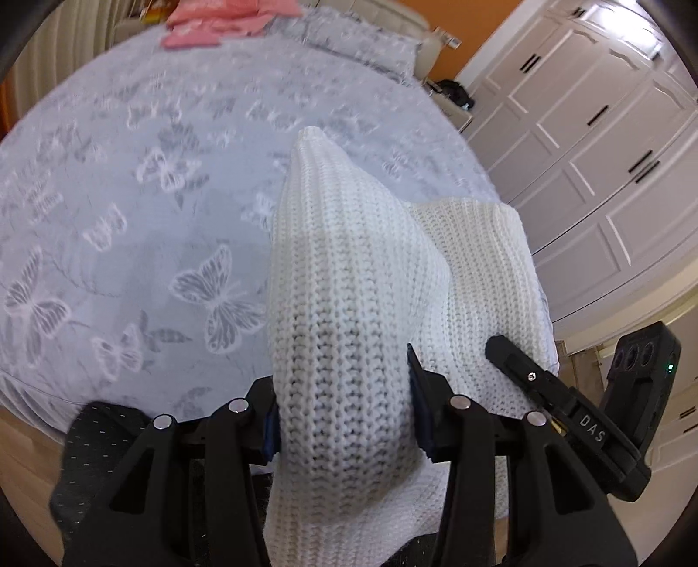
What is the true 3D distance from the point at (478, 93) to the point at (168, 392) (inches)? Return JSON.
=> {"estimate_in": 104.5}
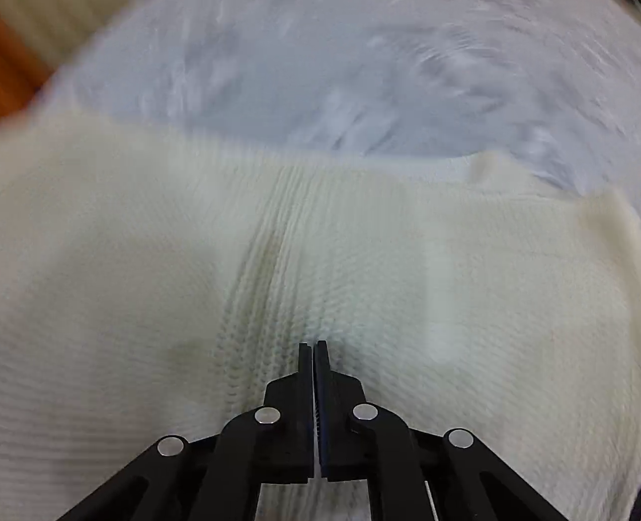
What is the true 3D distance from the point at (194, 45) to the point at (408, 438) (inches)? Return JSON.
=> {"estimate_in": 17.1}
